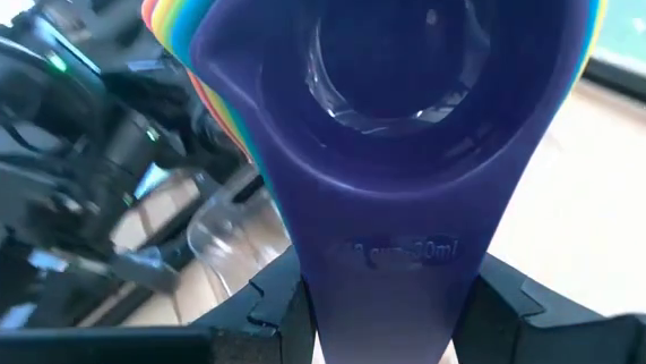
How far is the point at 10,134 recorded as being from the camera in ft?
0.874

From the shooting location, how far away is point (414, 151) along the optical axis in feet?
0.226

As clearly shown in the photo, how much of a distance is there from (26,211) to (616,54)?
1.838ft

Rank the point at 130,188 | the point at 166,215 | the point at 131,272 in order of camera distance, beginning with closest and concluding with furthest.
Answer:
the point at 131,272
the point at 130,188
the point at 166,215

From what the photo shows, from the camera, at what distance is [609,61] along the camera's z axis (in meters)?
0.382

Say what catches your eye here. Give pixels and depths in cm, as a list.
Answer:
- nested measuring cups (393, 129): 7.1 cm

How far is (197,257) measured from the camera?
0.493 meters

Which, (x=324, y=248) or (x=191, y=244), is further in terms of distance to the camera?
(x=191, y=244)

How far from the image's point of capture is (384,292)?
80mm

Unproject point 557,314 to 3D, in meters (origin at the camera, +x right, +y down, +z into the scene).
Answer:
(0.040, 0.022, 0.059)

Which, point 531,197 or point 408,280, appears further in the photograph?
point 531,197

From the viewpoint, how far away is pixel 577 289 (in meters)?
0.301

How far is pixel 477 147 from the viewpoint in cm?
6.4

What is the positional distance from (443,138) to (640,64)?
452mm

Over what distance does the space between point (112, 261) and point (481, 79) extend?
11.25 inches

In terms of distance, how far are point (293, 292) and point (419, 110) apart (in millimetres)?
42

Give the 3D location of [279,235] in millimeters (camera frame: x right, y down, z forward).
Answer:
(-53, 66, 459)

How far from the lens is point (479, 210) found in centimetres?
6.6
